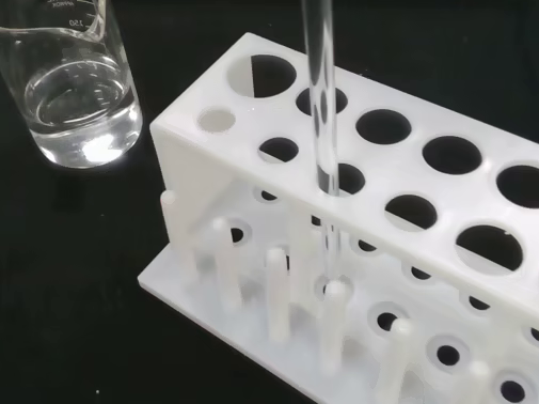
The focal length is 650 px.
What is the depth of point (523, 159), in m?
0.241
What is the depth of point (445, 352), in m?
0.287
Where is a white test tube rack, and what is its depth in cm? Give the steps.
Pixel: (438, 343)
Edge pixels: (319, 401), (432, 105)
Apparent span = sqrt((432 - 319)**2 + (401 - 105)**2) = 317 px
True span ~ 13.2 cm
Distance from the camera = focal length * true span / apparent span = 650 * 13.2 / 317 = 27.1 cm
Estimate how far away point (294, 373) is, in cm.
28.5
